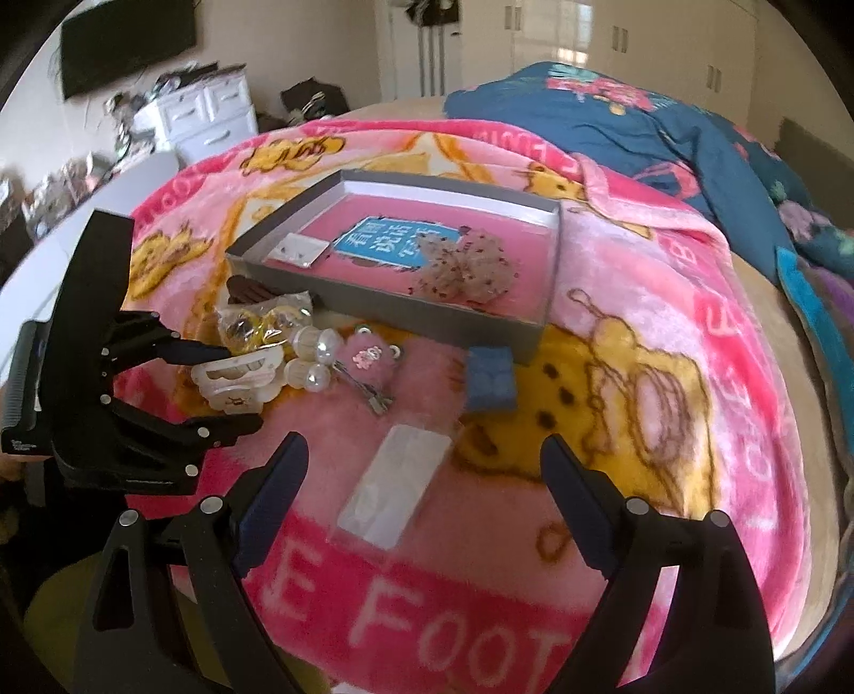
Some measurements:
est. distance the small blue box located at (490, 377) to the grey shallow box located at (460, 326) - 0.046m
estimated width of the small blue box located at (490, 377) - 0.030m
